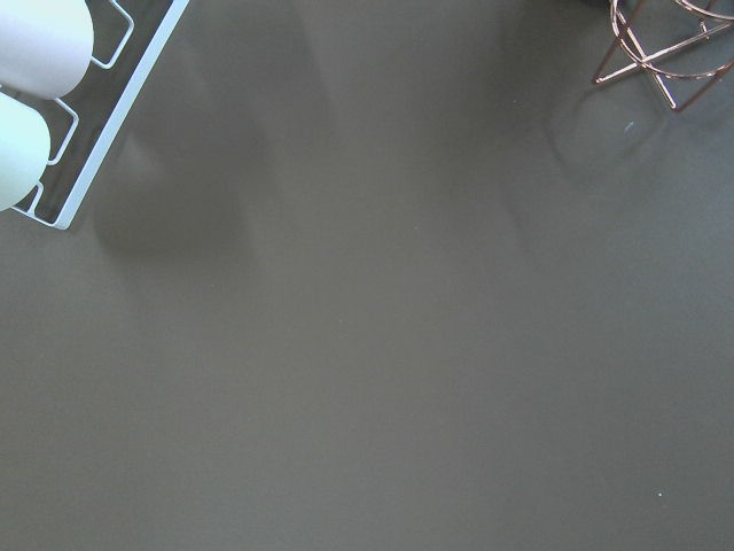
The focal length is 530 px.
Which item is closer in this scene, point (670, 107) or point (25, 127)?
point (25, 127)

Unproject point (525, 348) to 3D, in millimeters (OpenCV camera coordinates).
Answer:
(108, 48, 365)

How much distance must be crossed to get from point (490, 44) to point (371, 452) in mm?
308

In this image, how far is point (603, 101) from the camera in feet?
1.253

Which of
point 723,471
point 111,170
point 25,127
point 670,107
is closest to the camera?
point 25,127

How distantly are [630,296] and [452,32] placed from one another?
0.757 ft

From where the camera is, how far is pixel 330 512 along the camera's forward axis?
0.363m

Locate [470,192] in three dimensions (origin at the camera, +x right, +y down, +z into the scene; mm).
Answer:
(74, -62, 382)

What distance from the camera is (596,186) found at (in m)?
0.374

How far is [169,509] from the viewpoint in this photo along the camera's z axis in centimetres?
37.4

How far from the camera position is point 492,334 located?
0.368 metres

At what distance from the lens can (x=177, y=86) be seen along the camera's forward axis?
0.416 metres

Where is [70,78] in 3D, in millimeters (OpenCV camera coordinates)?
(-185, -124, 330)

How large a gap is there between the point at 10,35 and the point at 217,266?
0.183m

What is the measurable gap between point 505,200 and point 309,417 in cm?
20.6

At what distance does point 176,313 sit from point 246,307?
5.3 centimetres

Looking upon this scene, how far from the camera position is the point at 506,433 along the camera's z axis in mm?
359

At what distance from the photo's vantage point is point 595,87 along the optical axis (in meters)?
0.384

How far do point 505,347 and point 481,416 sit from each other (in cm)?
5.0

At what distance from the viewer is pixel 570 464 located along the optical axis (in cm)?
35.2

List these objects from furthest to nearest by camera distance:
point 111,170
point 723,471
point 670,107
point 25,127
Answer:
point 111,170
point 670,107
point 723,471
point 25,127

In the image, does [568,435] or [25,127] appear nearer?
[25,127]
